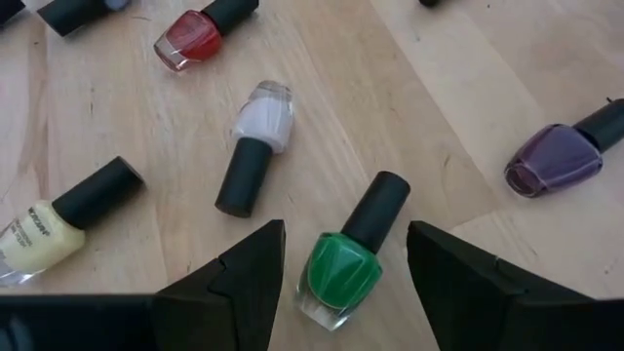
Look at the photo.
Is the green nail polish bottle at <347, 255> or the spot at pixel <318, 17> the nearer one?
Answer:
The green nail polish bottle at <347, 255> sits closer.
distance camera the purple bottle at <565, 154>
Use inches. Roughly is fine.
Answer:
Maybe 5 in.
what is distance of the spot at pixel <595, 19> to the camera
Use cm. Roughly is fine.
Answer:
About 17 cm from the camera.
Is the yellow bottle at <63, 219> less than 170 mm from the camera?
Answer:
yep
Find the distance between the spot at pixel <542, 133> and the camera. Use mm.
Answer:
Looks like 129 mm.
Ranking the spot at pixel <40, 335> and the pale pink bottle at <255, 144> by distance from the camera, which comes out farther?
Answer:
The pale pink bottle at <255, 144> is further.
